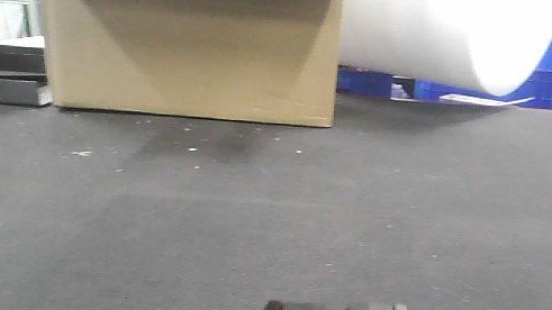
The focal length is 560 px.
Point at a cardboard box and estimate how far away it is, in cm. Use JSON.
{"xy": [208, 47], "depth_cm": 87.7}
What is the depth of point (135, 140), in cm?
77.1
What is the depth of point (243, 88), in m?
0.904
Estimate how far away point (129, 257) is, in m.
0.450
